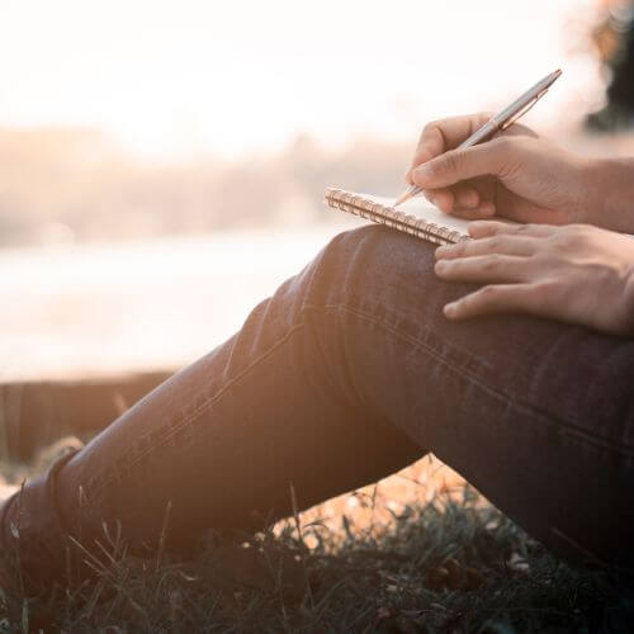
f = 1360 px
the pen at (498,122) physical width: 0.4 inches.
the notepad at (402,216) distance from lens: 31.4 inches.
the pen at (498,122) overall length: 5.5 inches.
the pen at (498,122) observed depth: 35.3 inches.
